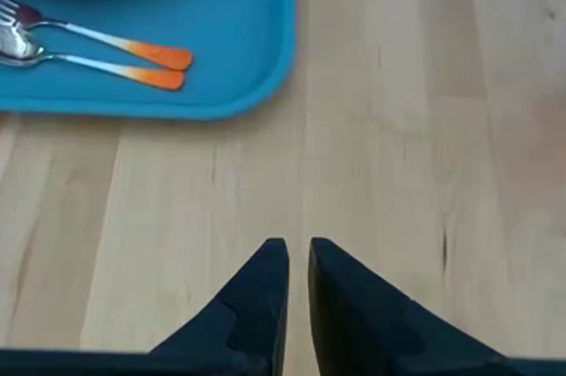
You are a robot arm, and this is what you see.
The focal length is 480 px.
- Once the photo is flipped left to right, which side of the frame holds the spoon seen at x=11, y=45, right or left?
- Right.
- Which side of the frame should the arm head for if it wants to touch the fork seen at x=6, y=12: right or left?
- Left.
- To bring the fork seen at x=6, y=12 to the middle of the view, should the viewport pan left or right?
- Left.
